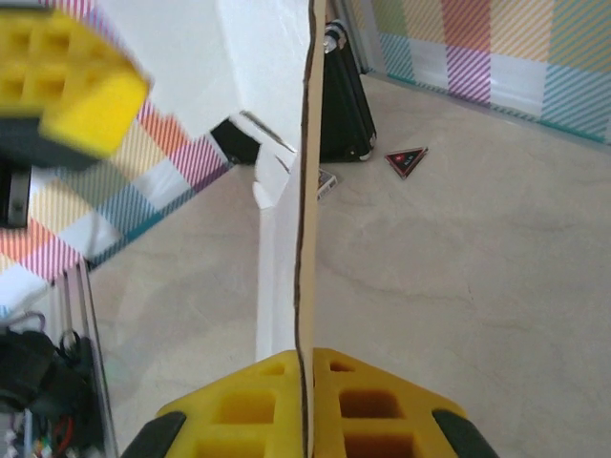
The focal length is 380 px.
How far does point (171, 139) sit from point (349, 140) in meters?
0.366

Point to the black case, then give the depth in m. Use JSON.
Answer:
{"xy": [341, 105], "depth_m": 0.532}

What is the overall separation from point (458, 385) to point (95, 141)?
0.370m

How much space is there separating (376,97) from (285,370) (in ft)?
2.403

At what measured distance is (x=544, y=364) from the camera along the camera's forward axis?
0.347 meters

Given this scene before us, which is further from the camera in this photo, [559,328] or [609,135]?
[609,135]

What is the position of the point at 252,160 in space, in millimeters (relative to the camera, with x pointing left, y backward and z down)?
(94, -724, -134)

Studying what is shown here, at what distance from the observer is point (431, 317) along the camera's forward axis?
1.366ft

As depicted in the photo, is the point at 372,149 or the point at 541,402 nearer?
the point at 541,402

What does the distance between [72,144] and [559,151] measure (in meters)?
0.558

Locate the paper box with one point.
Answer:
[307,191]

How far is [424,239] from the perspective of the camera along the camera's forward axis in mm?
486

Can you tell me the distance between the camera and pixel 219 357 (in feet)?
1.602

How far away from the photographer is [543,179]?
18.63 inches

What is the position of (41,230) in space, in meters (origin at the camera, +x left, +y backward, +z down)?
(0.488, -0.698, 0.000)

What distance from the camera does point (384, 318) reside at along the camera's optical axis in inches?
17.24

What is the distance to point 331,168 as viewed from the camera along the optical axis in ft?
2.118

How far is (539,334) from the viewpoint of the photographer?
0.365m

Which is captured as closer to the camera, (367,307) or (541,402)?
(541,402)
